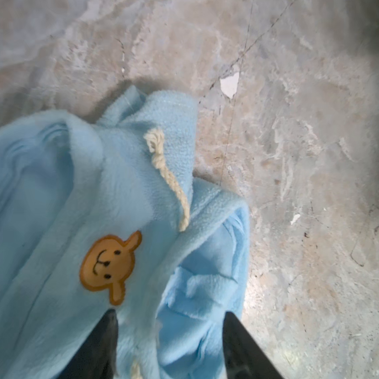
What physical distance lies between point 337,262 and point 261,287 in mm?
80

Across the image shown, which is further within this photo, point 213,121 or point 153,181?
point 213,121

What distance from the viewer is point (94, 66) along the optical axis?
0.139 metres

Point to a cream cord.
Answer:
[170, 173]

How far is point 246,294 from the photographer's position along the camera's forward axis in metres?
0.172

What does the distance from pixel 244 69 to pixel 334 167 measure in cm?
11.3

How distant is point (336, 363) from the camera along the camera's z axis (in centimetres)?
20.2

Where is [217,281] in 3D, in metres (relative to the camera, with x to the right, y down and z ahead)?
(0.016, 0.051, 0.135)

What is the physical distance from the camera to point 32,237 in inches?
4.77

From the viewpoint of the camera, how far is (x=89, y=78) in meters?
0.138

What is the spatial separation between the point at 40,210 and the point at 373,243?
27.7 cm

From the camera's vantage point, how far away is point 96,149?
103 millimetres

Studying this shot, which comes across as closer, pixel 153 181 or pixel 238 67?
pixel 153 181

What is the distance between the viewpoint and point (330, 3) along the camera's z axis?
0.215 meters

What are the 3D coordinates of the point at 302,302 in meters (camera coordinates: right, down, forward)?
(0.091, 0.086, 0.191)

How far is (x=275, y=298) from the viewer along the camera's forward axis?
182mm

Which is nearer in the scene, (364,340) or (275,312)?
(275,312)

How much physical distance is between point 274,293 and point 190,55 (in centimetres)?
18.0
